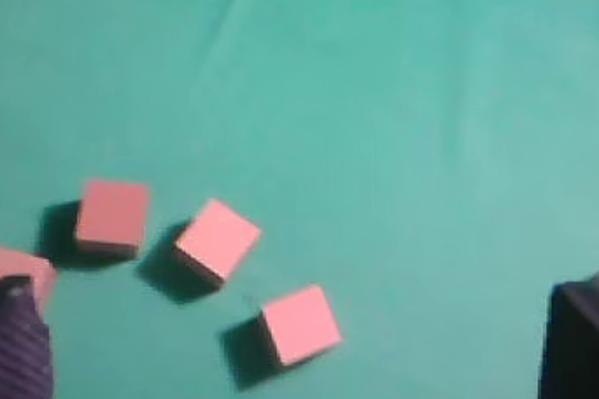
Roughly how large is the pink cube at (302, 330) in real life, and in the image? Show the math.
True size: about 3.0 cm
Endpoints: (287, 294), (313, 356)
Size in pixels = sqrt((313 - 287)^2 + (356 - 294)^2) = 67 px
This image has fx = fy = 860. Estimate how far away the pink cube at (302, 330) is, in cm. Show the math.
Distance = focal length * true size / size in pixels = 860 * 3.0 / 67 = 38.5 cm
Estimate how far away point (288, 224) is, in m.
0.451
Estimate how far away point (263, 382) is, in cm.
41.8
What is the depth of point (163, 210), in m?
0.447
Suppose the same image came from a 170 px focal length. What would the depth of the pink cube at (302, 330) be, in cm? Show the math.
Distance = focal length * true size / size in pixels = 170 * 3.0 / 67 = 7.6 cm
